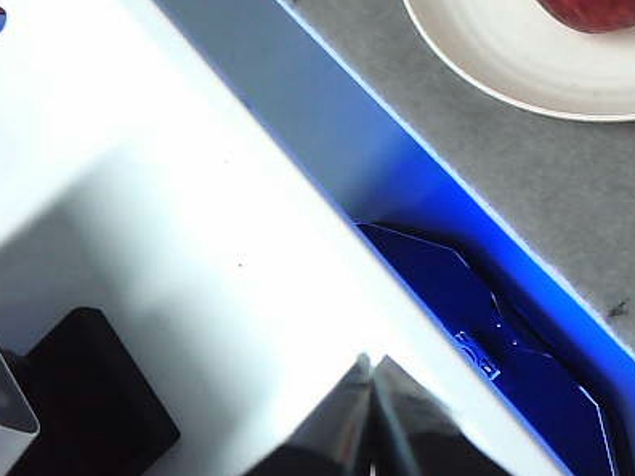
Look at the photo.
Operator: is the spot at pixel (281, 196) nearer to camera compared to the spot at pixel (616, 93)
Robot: nope
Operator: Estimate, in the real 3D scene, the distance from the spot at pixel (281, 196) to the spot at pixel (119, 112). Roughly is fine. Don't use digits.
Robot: eleven centimetres
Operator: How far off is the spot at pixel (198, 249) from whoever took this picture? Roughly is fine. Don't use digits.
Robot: thirty-seven centimetres
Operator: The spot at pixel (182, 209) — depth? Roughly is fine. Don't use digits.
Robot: thirty-seven centimetres
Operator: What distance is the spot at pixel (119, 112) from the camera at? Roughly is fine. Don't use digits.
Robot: forty centimetres
